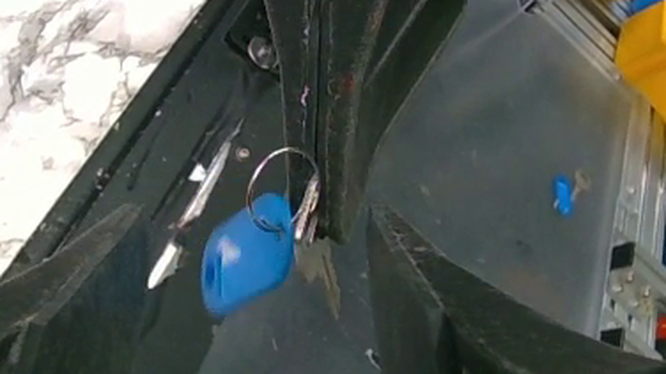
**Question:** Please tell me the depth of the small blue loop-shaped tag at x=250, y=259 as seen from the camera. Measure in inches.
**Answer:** Close to 6.1 inches.

